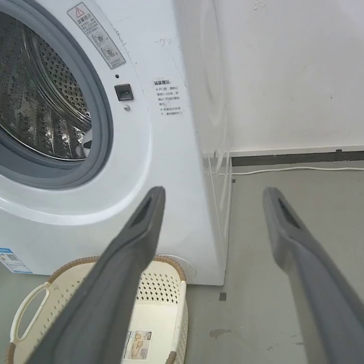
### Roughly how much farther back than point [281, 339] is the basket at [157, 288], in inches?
Around 3.3 in, I think.

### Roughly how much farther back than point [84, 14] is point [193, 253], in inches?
Around 8.0 in, I think.

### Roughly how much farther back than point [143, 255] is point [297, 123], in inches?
Around 28.8 in, I think.

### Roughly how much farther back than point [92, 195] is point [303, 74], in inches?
Around 9.2 in, I think.

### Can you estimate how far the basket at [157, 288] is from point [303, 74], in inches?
~29.0 in

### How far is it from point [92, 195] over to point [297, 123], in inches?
About 27.3 in apart.

